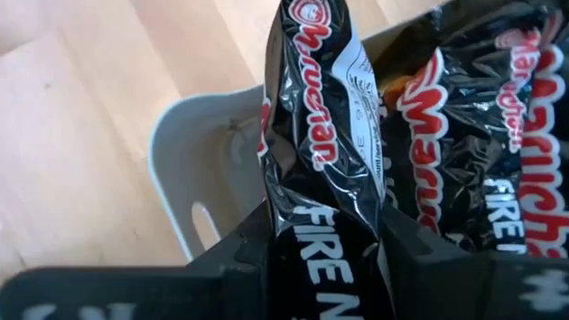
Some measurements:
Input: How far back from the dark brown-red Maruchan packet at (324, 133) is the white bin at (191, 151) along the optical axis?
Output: 3.9 inches, approximately.
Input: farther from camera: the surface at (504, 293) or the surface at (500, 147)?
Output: The surface at (500, 147), it's more distant.
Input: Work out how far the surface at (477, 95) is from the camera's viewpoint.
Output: It's roughly 3.8 inches from the lens.
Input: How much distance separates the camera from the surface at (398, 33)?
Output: Maybe 4.8 inches.
